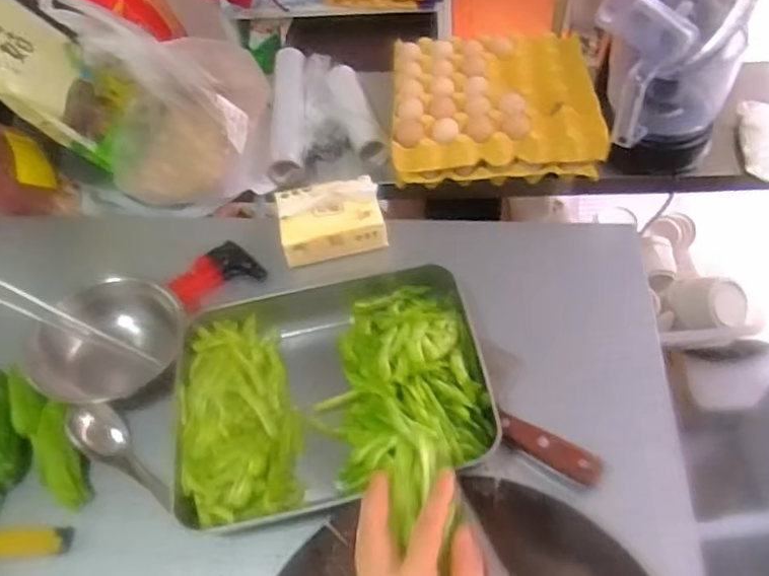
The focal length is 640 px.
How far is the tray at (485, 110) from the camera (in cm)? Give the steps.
Opposite edges: (389, 132), (609, 132)
Real size ≈ 32.4 cm
Size in the image = 609 - 389 = 220 px
Distance from the camera = focal length × real size / size in the image = 640 × 32.4 / 220 = 94.3 cm
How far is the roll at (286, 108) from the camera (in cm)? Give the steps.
Opposite edges: (289, 46), (284, 184)
Real size ≈ 21.6 cm
Size in the image = √((289 - 284)² + (184 - 46)²) = 138 px
Distance from the camera = focal length × real size / size in the image = 640 × 21.6 / 138 = 100.2 cm
